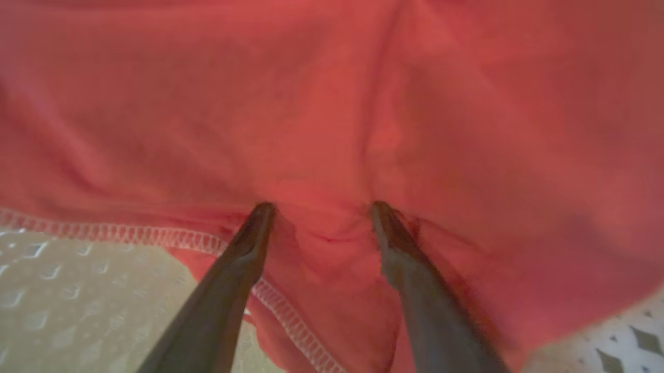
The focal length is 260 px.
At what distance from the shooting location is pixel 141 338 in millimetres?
128

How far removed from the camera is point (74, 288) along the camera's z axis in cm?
11.5

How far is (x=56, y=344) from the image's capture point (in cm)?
10.5

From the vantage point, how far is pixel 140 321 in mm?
131

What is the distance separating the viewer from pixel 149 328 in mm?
132

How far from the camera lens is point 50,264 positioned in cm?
10.8

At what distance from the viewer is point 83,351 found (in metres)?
0.11
